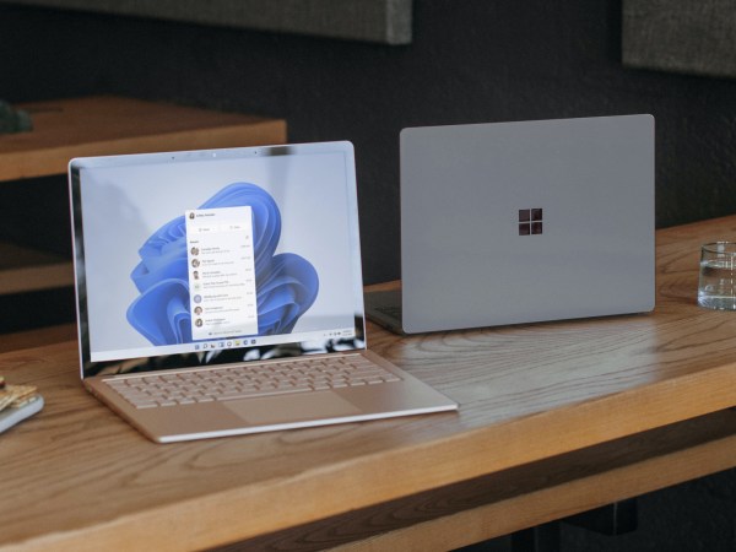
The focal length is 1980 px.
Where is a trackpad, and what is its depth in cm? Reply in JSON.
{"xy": [292, 407], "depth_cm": 176.1}
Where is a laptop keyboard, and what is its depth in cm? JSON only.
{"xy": [250, 382], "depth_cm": 183.4}
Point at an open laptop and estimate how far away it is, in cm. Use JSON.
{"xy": [227, 293], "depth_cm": 189.2}
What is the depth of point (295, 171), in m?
1.921
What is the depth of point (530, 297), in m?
2.027
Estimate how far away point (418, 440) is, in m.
1.692
